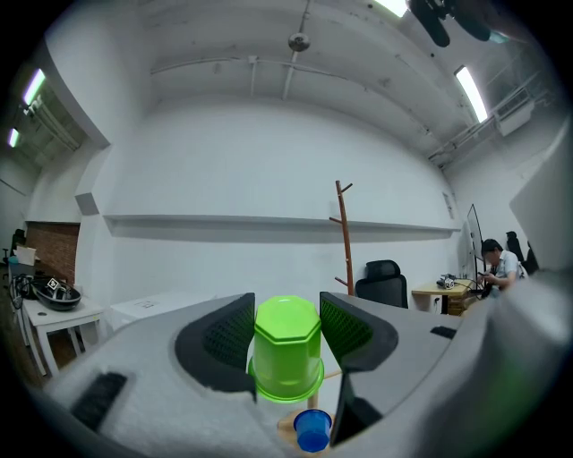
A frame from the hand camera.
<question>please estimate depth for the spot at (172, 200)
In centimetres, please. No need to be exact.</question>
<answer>From the lens, the spot at (172, 200) is about 77 cm away.</answer>
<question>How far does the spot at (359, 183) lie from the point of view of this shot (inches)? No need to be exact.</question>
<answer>The spot at (359, 183) has a depth from the camera of 44 in.</answer>
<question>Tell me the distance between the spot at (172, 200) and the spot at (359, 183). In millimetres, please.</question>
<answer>The distance of the spot at (172, 200) from the spot at (359, 183) is about 1520 mm.</answer>
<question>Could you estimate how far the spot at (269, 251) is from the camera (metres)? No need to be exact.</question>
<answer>Looking through the camera, the spot at (269, 251) is about 0.97 m away.</answer>
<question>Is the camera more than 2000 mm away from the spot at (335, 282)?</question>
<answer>no</answer>
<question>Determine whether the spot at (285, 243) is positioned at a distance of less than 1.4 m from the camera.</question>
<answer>yes</answer>
